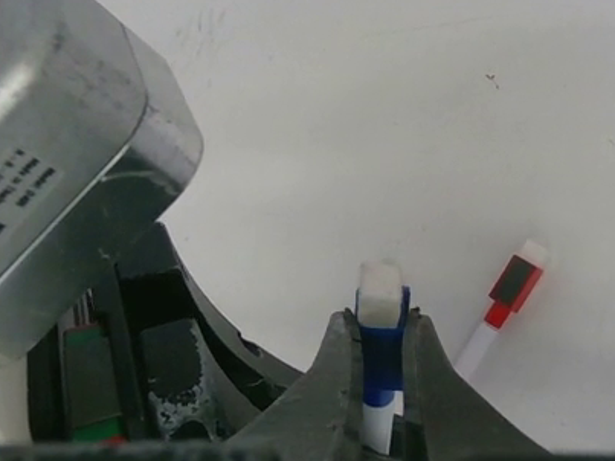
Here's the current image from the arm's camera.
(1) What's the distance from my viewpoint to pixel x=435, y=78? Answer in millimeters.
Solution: roughly 356 mm
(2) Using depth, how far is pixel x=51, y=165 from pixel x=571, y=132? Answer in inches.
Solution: roughly 11 in
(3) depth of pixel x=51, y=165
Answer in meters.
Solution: roughly 0.08 m
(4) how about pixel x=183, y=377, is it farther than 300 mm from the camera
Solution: no
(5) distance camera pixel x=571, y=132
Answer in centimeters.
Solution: roughly 30 cm
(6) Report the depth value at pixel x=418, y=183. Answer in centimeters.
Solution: roughly 34 cm
